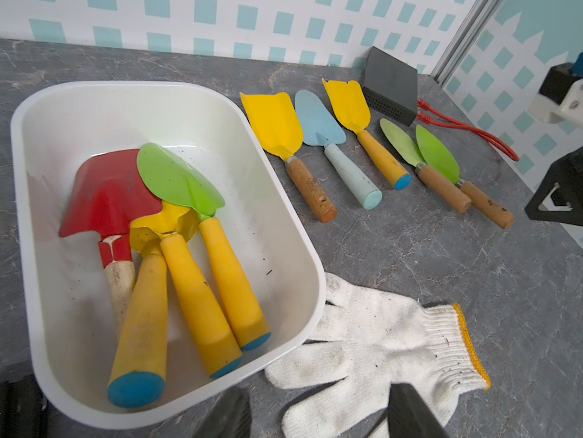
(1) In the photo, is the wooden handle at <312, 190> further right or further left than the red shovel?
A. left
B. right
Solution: B. right
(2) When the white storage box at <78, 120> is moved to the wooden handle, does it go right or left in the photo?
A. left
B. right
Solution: B. right
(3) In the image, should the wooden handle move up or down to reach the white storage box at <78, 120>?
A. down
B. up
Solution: B. up
